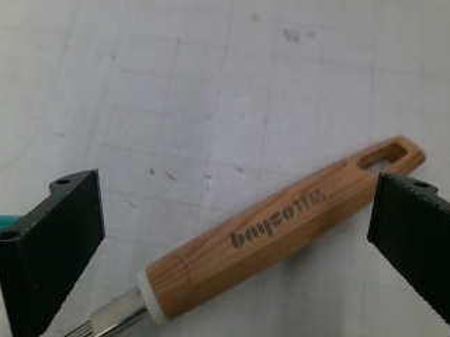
Let's figure out how wide the wooden handle at 276,228 is. Answer in m. Number only. 0.02
real length of the wooden handle at 276,228, in m? Number only. 0.12
I want to know how far the wooden handle at 276,228 is from the camera. Answer in m. Number only. 0.11
